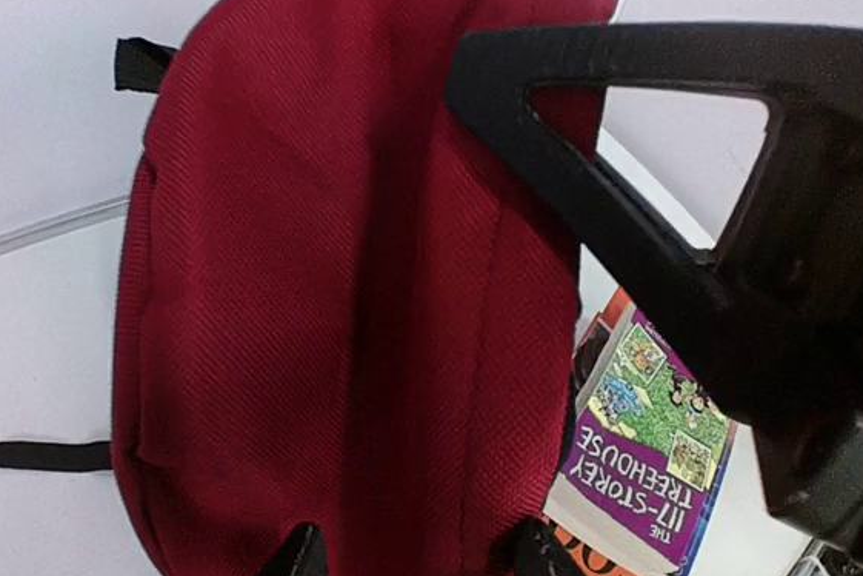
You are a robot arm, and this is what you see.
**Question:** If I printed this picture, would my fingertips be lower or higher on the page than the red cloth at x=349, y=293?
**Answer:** Lower

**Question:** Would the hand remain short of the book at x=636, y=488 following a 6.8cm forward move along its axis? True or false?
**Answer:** True

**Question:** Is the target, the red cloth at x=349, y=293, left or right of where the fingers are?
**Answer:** left

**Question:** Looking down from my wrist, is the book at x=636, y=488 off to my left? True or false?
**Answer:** False

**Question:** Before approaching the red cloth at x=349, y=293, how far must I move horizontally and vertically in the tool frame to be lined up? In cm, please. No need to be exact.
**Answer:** left 2, up 4

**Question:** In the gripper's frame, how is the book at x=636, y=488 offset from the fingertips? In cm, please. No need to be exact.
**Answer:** right 14, down 18, forward 16

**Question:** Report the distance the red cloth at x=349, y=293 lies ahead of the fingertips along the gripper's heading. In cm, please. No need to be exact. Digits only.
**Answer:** 3

